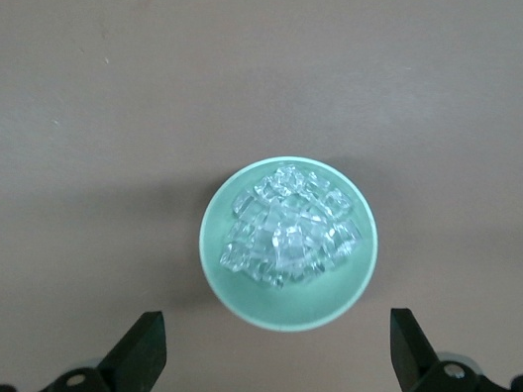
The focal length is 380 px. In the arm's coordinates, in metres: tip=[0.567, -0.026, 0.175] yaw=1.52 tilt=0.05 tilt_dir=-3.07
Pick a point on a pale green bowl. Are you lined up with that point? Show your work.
Pale green bowl: pixel (299, 307)
Where the gripper would land: (289, 239)
Error right in the image ≈ 0.008 m
Error up in the image ≈ -0.055 m
Image right, in the arm's axes = (cos(yaw), sin(yaw)) = (cos(1.52), sin(1.52)) = (0.051, 0.999)
Image up, in the arm's axes = (-sin(yaw), cos(yaw)) = (-0.999, 0.051)
Move = error right × image right + error up × image up = 0.008 × (0.051, 0.999) + (-0.055) × (-0.999, 0.051) = (0.055, 0.005) m
Target = tip + move = (0.567, -0.026) + (0.055, 0.005) = (0.622, -0.021) m
Length of the move = √(0.055² + 0.005²) = 0.055 m
Lined up (within 0.02 m)? 0.055 ≥ 0.02, so no
